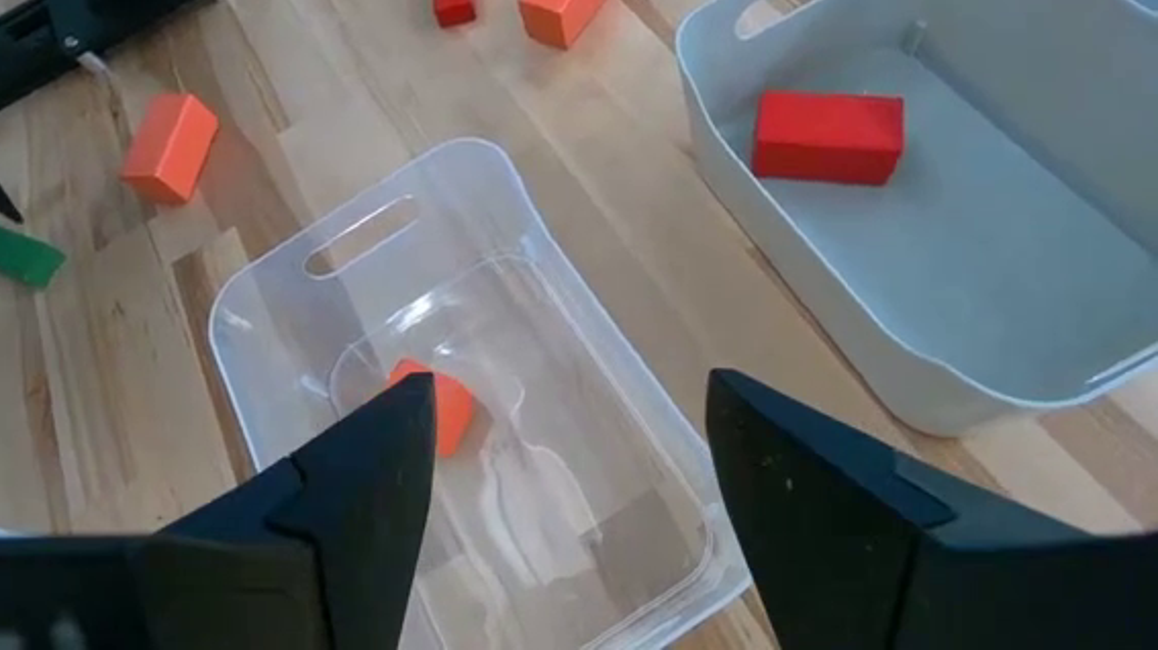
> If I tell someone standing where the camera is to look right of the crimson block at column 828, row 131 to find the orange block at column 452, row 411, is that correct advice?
No
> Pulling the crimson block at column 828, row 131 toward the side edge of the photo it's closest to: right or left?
Right
